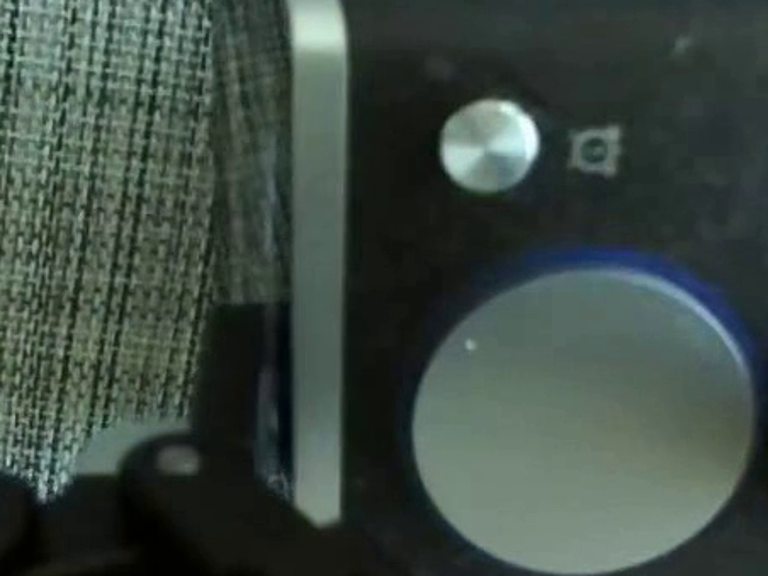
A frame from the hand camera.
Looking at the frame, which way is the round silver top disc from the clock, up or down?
down

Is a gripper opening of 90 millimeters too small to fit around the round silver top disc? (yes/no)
no

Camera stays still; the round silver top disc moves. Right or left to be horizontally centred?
left

